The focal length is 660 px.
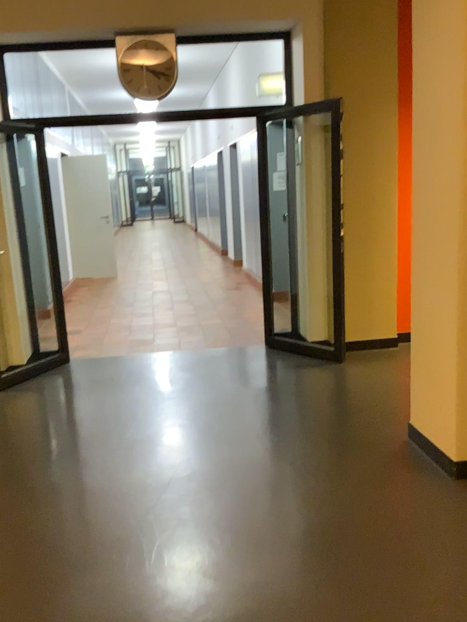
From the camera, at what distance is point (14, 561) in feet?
8.62

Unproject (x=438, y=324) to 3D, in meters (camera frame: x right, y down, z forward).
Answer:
(0.96, 0.07, 3.14)

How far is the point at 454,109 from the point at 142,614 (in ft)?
7.78

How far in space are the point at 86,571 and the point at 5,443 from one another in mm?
1608

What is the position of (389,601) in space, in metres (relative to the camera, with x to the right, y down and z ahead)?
(0.53, 1.00, 2.28)

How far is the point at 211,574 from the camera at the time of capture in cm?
250

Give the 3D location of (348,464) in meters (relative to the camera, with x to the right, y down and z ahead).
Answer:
(0.59, 0.79, 3.42)

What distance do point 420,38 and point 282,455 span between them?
2201mm

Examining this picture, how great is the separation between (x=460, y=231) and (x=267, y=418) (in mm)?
1757

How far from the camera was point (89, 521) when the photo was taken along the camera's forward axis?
9.65 feet

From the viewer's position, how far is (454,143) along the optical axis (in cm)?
291

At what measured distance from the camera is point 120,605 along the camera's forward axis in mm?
2323

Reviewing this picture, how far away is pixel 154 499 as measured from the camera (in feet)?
10.3

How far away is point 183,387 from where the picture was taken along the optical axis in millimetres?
4902

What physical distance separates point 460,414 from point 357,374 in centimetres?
185

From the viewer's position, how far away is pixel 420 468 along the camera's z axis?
333 cm

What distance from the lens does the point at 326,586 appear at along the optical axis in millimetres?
2384
